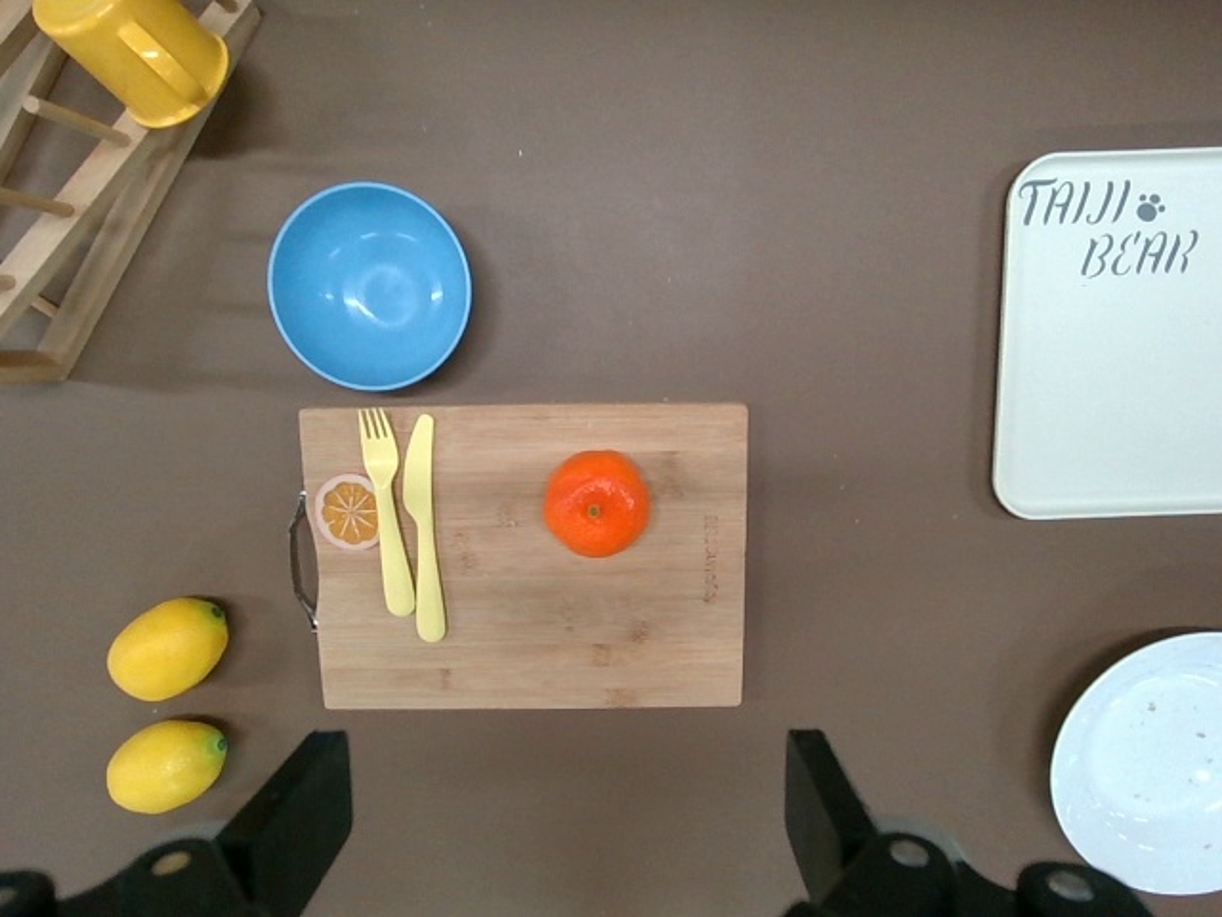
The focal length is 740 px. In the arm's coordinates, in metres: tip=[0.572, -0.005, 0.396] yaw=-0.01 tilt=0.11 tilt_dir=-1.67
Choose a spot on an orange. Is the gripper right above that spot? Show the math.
Orange: pixel (596, 505)
Going straight down, the gripper lands at: (606, 455)
Offset right in the picture ≈ -0.007 m
Offset up in the picture ≈ -0.028 m
Picture right, in the arm's axes = (cos(yaw), sin(yaw)) = (cos(-0.01), sin(-0.01)) = (1.000, -0.010)
Picture up, in the arm's axes = (-sin(yaw), cos(yaw)) = (0.010, 1.000)
Move = offset right · picture right + offset up · picture up = -0.007 · (1.000, -0.010) + (-0.028) · (0.010, 1.000) = (-0.007, -0.028) m
Target = tip + move = (0.572, -0.005) + (-0.007, -0.028) = (0.565, -0.033) m
Distance to move = √((-0.007)² + (-0.028)²) = 0.029 m
Lined up (within 0.02 m)? 0.029 ≥ 0.02, so no
